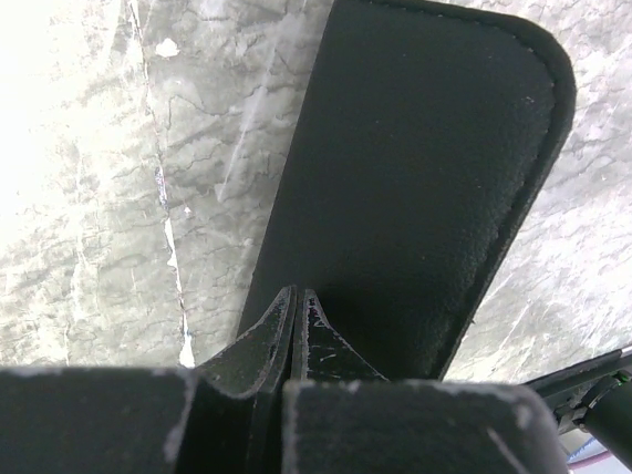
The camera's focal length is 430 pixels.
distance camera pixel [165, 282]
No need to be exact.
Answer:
19 centimetres
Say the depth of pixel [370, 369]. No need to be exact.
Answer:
8 centimetres
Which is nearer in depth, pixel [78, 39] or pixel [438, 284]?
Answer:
pixel [438, 284]
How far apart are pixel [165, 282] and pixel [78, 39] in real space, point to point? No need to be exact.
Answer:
10 centimetres
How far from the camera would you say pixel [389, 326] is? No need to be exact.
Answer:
13 centimetres
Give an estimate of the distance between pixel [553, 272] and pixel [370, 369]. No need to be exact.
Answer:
27 centimetres
